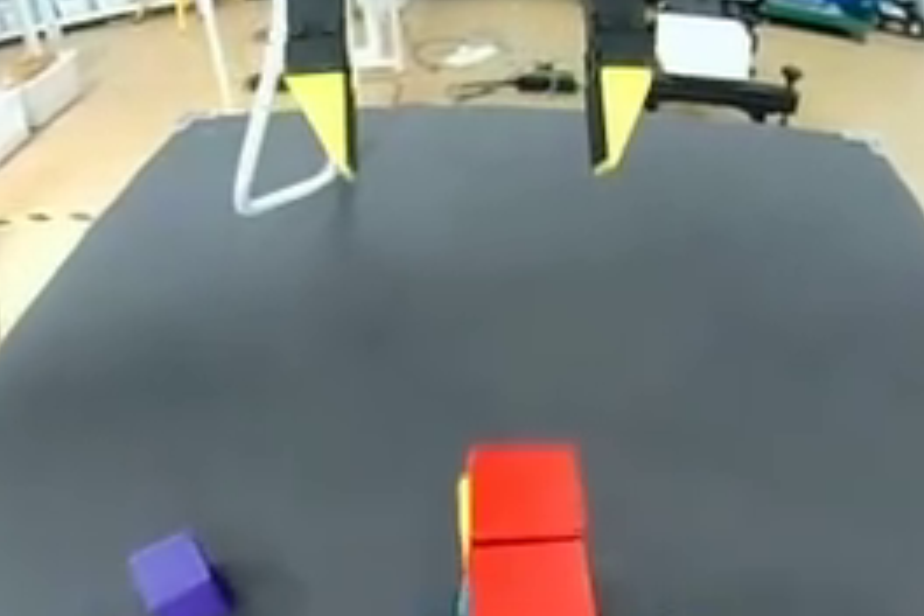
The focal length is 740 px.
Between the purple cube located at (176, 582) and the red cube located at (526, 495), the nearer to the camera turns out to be the red cube.
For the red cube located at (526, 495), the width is 30 millimeters.
